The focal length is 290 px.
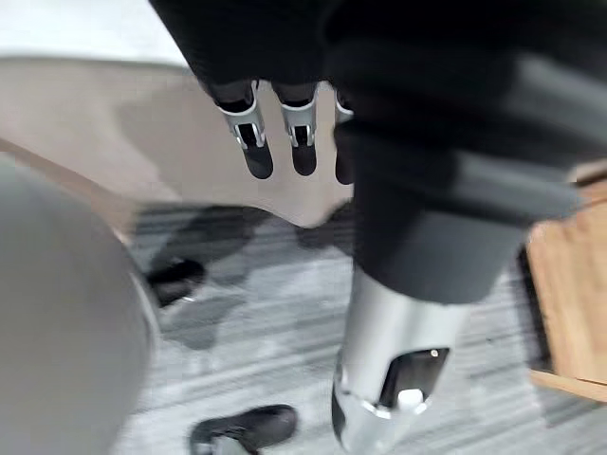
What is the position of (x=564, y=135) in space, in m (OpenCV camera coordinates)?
(0.042, -0.017, 0.048)

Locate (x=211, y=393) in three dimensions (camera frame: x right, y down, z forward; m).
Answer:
(-0.200, 0.316, 0.577)

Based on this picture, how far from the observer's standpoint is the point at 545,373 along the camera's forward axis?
2.377 ft

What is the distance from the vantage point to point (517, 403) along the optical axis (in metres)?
0.72

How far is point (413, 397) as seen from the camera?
3.21 inches

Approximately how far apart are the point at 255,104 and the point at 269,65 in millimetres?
68

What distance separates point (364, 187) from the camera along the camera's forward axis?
6.6cm

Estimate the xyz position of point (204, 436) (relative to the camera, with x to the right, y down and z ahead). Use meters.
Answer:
(-0.209, 0.391, 0.561)

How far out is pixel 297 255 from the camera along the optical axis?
0.66 metres

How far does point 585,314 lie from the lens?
2.082ft

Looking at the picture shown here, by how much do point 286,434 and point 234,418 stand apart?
0.11 metres

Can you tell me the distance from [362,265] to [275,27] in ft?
0.19

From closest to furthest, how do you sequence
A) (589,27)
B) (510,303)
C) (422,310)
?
(589,27), (422,310), (510,303)

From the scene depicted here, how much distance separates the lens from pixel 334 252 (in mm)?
686

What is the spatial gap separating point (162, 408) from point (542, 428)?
0.91 meters

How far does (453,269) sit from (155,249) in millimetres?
645

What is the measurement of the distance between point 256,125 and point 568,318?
2.827ft

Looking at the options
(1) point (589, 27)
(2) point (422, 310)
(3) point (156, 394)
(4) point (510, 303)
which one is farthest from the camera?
(4) point (510, 303)

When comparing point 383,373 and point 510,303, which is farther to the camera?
point 510,303

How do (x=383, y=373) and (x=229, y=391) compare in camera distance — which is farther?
(x=229, y=391)

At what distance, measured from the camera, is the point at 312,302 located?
653 millimetres

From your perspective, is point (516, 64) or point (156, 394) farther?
point (156, 394)

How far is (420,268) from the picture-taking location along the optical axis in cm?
6.5
